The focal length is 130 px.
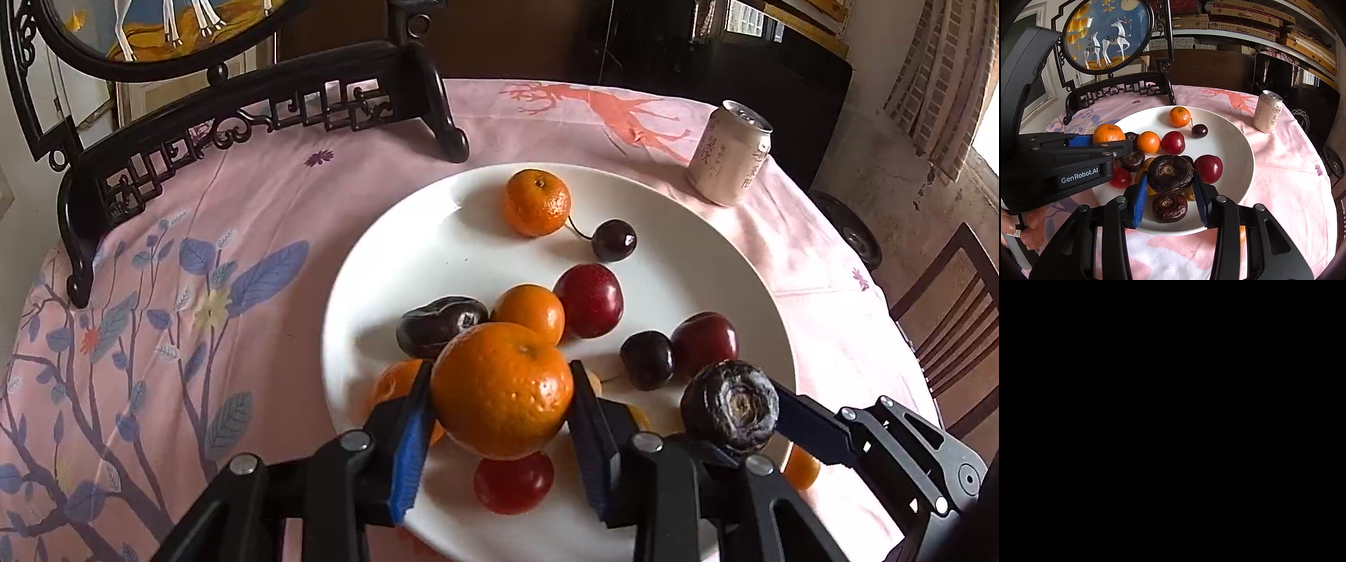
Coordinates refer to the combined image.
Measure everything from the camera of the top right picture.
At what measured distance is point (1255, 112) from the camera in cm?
26.7

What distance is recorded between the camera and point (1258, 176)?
17.5 cm

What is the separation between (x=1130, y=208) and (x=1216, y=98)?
0.413 meters

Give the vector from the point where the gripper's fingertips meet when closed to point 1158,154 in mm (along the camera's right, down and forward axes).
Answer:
(-23, -14, 86)

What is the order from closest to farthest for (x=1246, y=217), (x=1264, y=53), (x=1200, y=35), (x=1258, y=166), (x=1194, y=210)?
1. (x=1246, y=217)
2. (x=1194, y=210)
3. (x=1258, y=166)
4. (x=1264, y=53)
5. (x=1200, y=35)

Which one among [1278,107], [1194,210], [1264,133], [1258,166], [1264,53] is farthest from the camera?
[1264,53]

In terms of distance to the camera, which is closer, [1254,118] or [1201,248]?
[1201,248]

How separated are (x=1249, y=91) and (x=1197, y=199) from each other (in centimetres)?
101.6

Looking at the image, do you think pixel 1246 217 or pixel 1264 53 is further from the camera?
pixel 1264 53

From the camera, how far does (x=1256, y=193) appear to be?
155 millimetres

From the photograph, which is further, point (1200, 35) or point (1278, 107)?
point (1200, 35)

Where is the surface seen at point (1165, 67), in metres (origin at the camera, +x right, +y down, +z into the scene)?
(-0.021, -0.226, 0.364)

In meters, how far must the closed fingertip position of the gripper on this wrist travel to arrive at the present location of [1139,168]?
0.072

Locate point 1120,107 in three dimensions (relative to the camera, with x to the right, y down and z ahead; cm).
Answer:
(-16.0, -10.7, 39.1)

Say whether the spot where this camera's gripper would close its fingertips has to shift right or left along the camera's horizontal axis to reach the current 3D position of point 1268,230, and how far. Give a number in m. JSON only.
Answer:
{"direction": "right", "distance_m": 0.055}

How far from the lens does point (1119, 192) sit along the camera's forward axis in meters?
0.163

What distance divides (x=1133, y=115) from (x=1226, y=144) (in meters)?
0.195

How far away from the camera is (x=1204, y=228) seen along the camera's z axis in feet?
0.339

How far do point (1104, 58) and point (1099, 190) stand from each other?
0.376 m

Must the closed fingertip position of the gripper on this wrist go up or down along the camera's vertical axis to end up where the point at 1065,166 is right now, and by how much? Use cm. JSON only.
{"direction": "up", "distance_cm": 2.3}

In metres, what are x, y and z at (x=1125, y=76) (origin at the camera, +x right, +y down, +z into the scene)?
(-0.144, -0.200, 0.364)

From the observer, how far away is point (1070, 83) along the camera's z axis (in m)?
0.335

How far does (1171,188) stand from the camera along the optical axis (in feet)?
0.335

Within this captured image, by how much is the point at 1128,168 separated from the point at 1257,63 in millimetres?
984

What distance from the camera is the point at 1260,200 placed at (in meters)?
0.146

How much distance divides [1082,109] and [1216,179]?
49.1cm

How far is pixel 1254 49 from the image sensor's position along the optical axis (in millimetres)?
737
